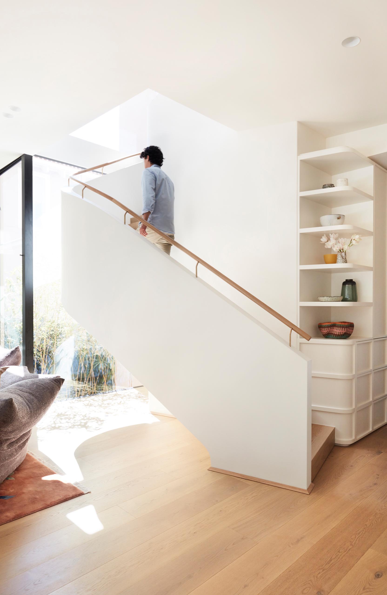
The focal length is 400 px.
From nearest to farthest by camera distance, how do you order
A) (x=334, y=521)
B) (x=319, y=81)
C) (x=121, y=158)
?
(x=334, y=521), (x=319, y=81), (x=121, y=158)

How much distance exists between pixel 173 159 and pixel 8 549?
161 inches

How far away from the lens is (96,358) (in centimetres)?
570

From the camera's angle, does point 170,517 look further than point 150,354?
No

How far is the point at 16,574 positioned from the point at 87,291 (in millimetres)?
2376

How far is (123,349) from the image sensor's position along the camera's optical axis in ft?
11.4

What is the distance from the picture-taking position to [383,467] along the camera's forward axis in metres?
3.12

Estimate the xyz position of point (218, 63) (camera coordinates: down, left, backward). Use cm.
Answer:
(-169, -18, -293)

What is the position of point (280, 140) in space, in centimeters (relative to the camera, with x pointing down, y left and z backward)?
(-153, -84, -392)

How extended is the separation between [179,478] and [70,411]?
7.26ft

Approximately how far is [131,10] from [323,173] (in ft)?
8.31

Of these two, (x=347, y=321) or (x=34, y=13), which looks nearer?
(x=34, y=13)

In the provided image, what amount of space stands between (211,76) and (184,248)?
1.35 meters

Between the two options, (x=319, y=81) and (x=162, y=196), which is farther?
(x=162, y=196)

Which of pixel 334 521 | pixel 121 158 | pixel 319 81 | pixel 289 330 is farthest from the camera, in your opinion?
pixel 121 158

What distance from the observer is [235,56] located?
112 inches

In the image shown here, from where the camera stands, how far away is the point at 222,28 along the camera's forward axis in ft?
8.27

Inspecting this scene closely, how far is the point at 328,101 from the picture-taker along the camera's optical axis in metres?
3.49

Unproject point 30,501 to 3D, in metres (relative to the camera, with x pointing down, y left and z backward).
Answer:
(1.28, 1.02, -2.54)

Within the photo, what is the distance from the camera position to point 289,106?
11.8ft

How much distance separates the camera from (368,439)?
12.4 feet

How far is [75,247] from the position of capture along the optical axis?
4016 mm

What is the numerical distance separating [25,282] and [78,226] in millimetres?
1474
